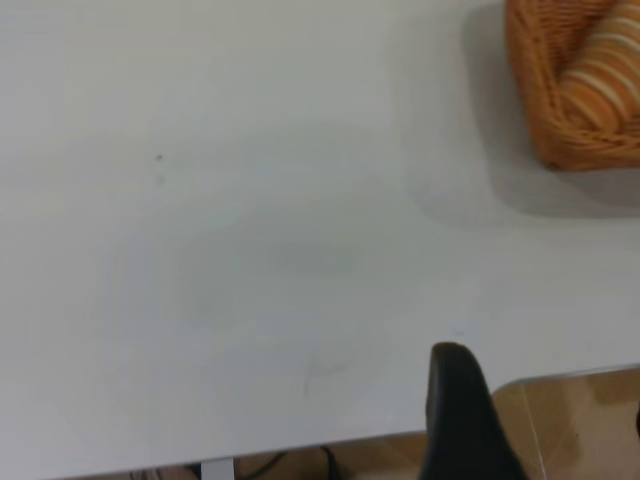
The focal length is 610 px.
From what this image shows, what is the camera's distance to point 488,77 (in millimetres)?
516

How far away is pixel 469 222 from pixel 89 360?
291 millimetres

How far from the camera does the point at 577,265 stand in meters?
0.455

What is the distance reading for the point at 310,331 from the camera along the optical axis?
433 millimetres

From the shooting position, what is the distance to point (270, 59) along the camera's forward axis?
0.520 metres

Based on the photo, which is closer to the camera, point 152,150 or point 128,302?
point 128,302

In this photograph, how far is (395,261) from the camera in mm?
453

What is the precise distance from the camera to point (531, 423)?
1244 millimetres

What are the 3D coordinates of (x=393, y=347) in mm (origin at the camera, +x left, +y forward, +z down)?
(-47, 429, 70)

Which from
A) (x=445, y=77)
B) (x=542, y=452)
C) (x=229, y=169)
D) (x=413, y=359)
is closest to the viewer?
(x=413, y=359)

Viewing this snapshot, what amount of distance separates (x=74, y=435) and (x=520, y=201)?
0.358 m

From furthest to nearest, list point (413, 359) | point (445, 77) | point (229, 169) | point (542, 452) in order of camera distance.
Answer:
point (542, 452) > point (445, 77) > point (229, 169) > point (413, 359)

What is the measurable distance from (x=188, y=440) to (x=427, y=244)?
0.217 m

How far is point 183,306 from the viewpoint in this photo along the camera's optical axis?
1.437 feet

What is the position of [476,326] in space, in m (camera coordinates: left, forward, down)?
(-0.106, 0.436, 0.056)

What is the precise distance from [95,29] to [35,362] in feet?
0.936

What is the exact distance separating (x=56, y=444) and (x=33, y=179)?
200 millimetres

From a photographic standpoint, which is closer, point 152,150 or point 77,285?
point 77,285

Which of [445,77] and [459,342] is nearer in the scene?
[459,342]

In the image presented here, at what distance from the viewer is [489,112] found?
0.503 metres

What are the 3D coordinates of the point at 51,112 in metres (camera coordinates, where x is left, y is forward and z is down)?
(0.221, 0.496, -0.108)

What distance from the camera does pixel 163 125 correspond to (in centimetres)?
49.4

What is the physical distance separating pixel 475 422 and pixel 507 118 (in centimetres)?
44.5
